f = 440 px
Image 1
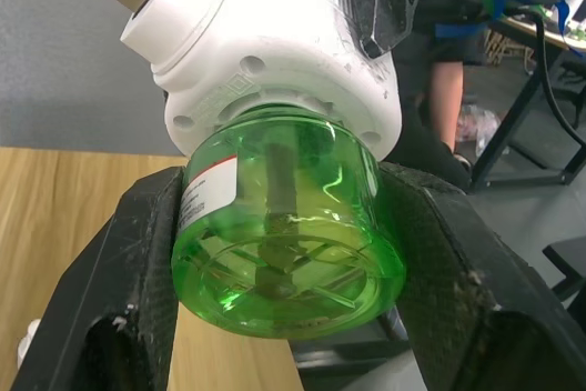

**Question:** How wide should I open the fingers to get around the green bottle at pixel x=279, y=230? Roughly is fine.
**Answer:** I'd estimate 37 millimetres.

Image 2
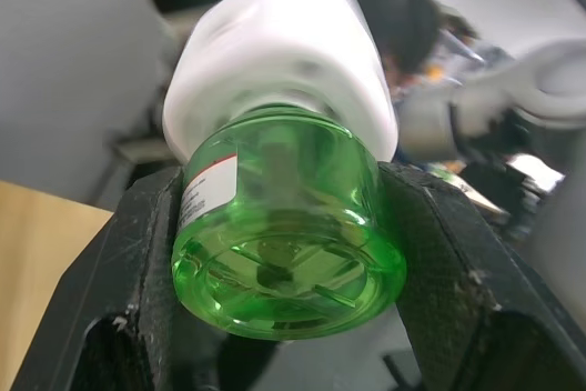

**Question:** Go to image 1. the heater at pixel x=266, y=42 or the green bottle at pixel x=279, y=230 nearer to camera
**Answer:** The nearer one is the green bottle.

